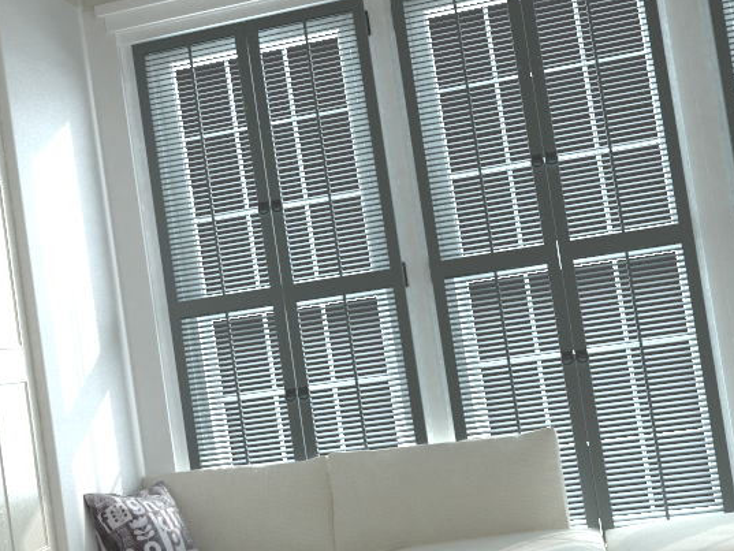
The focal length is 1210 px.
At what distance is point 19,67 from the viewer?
379cm

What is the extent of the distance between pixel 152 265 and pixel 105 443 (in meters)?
0.74

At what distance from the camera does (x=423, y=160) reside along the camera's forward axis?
167 inches

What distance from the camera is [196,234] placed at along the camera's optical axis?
172 inches

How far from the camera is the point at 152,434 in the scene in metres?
4.38

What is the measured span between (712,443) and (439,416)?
2.92 feet

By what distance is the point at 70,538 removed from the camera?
360 centimetres

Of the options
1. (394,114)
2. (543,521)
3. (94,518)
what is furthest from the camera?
(394,114)

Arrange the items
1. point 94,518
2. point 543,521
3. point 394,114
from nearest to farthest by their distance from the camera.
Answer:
point 94,518
point 543,521
point 394,114

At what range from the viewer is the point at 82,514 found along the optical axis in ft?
12.2

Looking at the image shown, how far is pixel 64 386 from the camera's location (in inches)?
147

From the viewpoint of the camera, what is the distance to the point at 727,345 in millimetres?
4141

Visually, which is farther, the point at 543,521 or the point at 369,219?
the point at 369,219

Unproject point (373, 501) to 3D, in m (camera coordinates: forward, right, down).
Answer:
(4.09, 0.02, 0.76)

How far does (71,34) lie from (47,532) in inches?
71.6

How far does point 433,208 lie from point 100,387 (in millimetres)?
1317

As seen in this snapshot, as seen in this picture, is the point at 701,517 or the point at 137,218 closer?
the point at 701,517

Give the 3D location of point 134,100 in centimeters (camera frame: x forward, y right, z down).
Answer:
(447, -86, -65)

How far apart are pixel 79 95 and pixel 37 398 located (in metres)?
1.23

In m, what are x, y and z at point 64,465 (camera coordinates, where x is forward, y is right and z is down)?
(3.65, -0.93, 0.59)

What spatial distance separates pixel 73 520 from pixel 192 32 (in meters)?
1.82

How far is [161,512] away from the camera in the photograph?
3952mm
